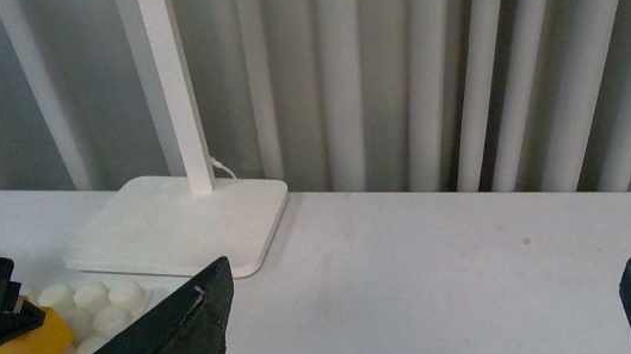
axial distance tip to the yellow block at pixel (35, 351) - 5.9 inches
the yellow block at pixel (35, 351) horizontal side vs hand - Left
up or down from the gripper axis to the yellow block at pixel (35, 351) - Down
